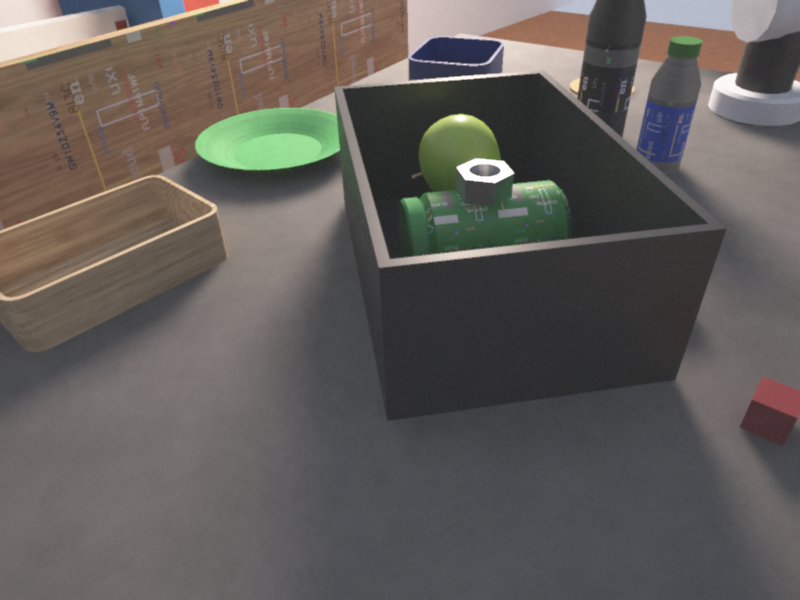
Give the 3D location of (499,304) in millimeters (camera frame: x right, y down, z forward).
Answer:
(58, 3, 360)

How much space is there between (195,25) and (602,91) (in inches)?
20.99

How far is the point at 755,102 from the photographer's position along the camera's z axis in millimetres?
755

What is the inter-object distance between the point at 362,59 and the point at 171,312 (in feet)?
2.602

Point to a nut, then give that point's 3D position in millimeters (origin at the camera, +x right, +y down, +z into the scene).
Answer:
(484, 186), at (63, -85, 465)

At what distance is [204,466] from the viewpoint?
37.7 centimetres

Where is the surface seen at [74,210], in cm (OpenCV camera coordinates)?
(-28.8, -7.9, 55.0)

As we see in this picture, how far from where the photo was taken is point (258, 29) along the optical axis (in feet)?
3.012

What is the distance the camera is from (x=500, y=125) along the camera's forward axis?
60.9cm

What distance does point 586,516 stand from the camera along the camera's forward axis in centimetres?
34.4

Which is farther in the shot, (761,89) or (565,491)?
(761,89)

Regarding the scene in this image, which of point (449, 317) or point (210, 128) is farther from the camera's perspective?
point (210, 128)

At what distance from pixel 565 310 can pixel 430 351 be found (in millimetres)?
84

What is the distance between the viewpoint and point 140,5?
1478 millimetres

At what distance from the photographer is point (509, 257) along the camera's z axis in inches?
13.41

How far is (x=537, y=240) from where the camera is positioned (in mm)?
486

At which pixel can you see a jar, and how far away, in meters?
[481, 223], 0.478 meters

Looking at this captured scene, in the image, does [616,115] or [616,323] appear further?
[616,115]

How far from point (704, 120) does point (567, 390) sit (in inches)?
21.72
